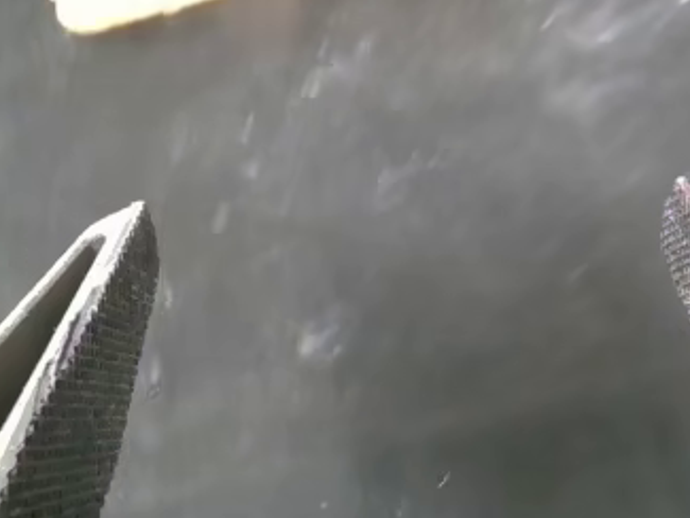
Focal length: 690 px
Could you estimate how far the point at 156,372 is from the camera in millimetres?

299

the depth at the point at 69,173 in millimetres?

366

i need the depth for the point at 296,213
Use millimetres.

332

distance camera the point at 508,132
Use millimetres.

340

